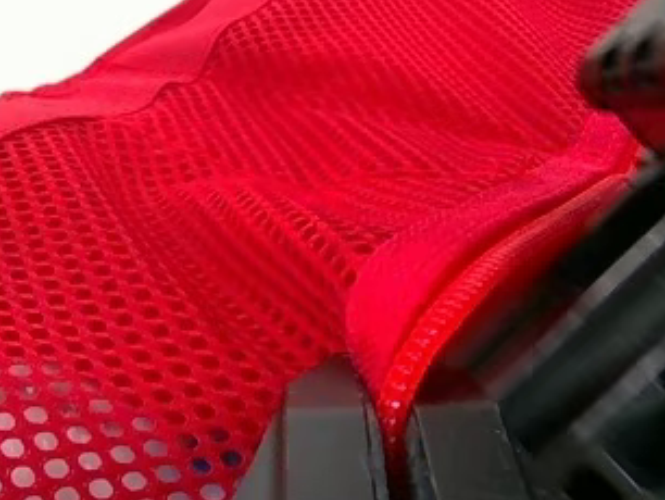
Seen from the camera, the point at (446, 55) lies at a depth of 21.5 centimeters.
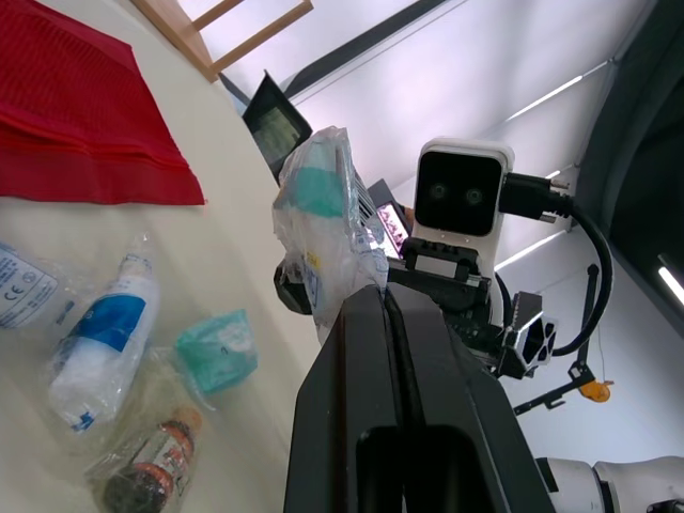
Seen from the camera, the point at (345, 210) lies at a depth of 11.0 centimeters.
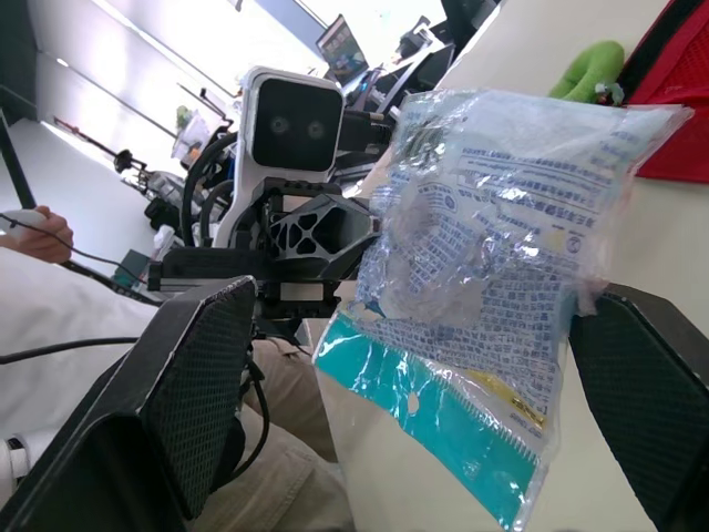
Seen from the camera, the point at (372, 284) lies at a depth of 12.2 centimeters.
